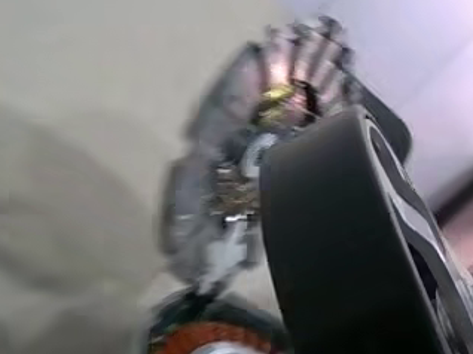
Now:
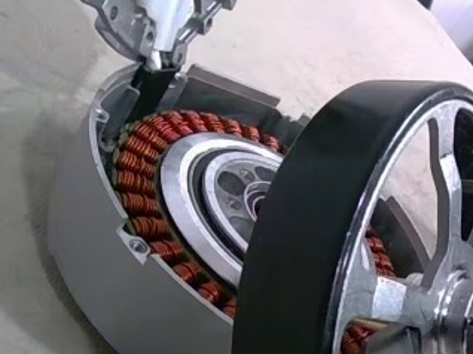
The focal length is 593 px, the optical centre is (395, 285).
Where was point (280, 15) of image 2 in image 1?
hidden
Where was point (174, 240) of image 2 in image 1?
out of view
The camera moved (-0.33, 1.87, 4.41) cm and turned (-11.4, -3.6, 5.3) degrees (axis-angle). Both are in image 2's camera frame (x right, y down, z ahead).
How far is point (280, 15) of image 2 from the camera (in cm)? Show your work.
Match in image 1: hidden, so can't triangulate
Depth by eye ≈ 29.8 cm
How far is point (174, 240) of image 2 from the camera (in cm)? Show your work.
Match in image 1: out of view, so can't triangulate
Depth by eye ≈ 12.4 cm
